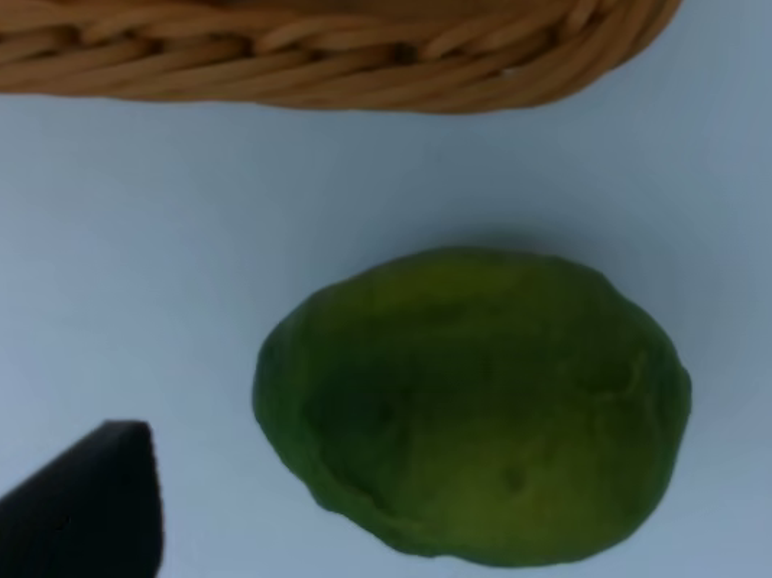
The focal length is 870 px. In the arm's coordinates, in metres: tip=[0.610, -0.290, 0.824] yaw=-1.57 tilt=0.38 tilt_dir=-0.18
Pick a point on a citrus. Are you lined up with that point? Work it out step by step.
Citrus: pixel (473, 405)
Spot straight below the gripper: (459, 428)
Error right in the image ≈ 0.002 m
Error up in the image ≈ 0.004 m
Image right, in the arm's axes = (cos(yaw), sin(yaw)) = (cos(-1.57), sin(-1.57)) = (0.001, -1.000)
Image up, in the arm's axes = (-sin(yaw), cos(yaw)) = (1.000, 0.001)
Move = error right × image right + error up × image up = 0.002 × (0.001, -1.000) + 0.004 × (1.000, 0.001) = (0.004, -0.002) m
New position = tip + move = (0.610, -0.290) + (0.004, -0.002) = (0.614, -0.292) m
Length of the move = √(0.004² + (-0.002)²) = 0.004 m
Lined up (within 0.02 m)? 0.004 < 0.02, so yes
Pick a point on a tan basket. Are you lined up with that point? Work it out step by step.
Tan basket: pixel (340, 31)
Spot straight below the gripper: (459, 428)
Error right in the image ≈ -0.019 m
Error up in the image ≈ 0.063 m
Image right, in the arm's axes = (cos(yaw), sin(yaw)) = (cos(-1.57), sin(-1.57)) = (0.001, -1.000)
Image up, in the arm's axes = (-sin(yaw), cos(yaw)) = (1.000, 0.001)
Move = error right × image right + error up × image up = -0.019 × (0.001, -1.000) + 0.063 × (1.000, 0.001) = (0.063, 0.019) m
New position = tip + move = (0.610, -0.290) + (0.063, 0.019) = (0.673, -0.271) m
Length of the move = √(0.063² + 0.019²) = 0.066 m
Lined up (within 0.02 m)? 0.066 ≥ 0.02, so no
